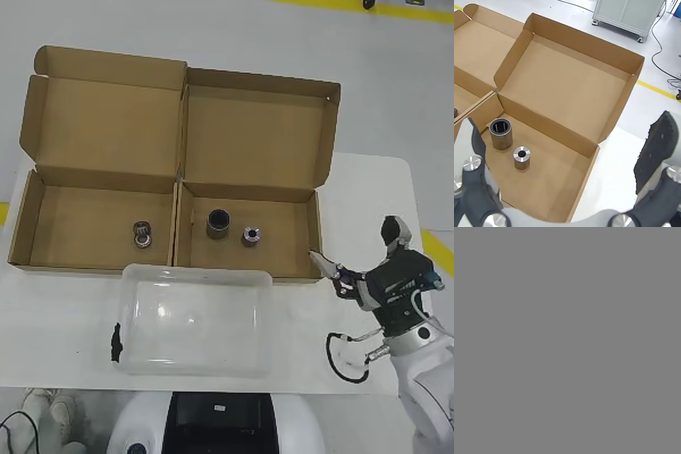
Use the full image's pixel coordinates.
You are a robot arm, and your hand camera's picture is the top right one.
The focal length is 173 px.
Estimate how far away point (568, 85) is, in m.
0.45
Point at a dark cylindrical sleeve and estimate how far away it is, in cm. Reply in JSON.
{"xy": [501, 134], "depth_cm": 38.8}
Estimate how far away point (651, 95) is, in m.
1.67
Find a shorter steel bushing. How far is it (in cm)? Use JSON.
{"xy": [522, 156], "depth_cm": 40.2}
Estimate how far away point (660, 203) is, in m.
0.07
